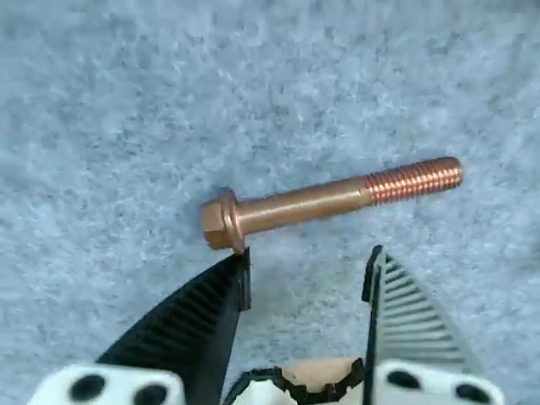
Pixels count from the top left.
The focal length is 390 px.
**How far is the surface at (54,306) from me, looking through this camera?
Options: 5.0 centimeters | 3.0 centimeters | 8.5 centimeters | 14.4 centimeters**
14.4 centimeters

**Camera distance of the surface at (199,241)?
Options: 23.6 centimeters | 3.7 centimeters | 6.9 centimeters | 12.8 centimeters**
12.8 centimeters

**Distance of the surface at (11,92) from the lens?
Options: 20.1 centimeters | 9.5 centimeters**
9.5 centimeters

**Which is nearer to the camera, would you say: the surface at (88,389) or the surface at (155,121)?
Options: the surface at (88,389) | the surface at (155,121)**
the surface at (88,389)

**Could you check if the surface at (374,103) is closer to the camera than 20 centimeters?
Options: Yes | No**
Yes

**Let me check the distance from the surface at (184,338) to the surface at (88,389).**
2.3 centimeters

